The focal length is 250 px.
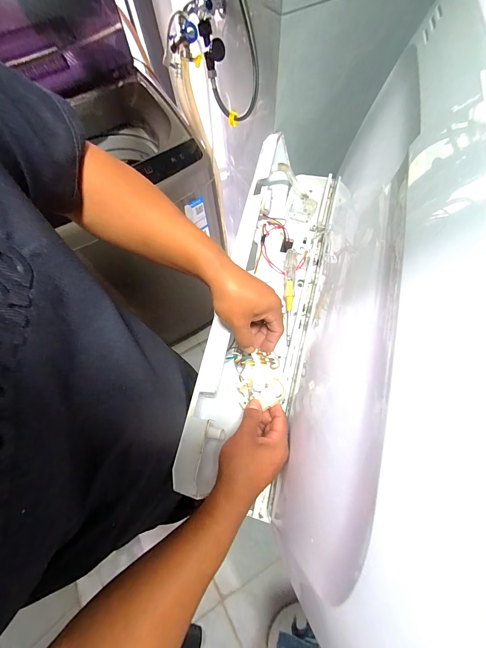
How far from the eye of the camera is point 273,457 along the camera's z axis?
1.015 ft

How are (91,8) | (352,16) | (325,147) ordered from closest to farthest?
(352,16) → (325,147) → (91,8)

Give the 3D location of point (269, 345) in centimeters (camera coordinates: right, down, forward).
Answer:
(3.8, 3.2, 36.4)

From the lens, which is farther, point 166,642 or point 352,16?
point 352,16

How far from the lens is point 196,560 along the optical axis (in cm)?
24.6

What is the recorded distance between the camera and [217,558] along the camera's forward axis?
259mm

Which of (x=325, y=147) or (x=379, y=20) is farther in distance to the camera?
(x=325, y=147)

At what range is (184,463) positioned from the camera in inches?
12.04

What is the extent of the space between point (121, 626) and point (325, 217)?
2.194ft

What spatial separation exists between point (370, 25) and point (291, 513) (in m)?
0.83

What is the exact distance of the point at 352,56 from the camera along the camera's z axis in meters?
0.53

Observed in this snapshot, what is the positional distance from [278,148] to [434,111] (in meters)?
0.30

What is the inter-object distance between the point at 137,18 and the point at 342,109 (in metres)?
0.80

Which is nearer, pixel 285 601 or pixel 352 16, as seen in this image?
pixel 352 16

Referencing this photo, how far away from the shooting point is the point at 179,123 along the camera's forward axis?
2.281ft

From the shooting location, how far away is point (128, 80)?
0.74 metres

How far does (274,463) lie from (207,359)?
0.518ft

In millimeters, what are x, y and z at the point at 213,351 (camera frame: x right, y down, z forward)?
(-43, 39, 367)

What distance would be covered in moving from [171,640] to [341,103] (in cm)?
94.3

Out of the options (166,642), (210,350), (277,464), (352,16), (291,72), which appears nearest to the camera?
(166,642)

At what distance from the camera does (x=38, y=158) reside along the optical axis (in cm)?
21.3

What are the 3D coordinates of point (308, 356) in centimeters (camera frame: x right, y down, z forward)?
(12.4, 6.2, 48.4)

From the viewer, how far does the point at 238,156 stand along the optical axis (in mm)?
811
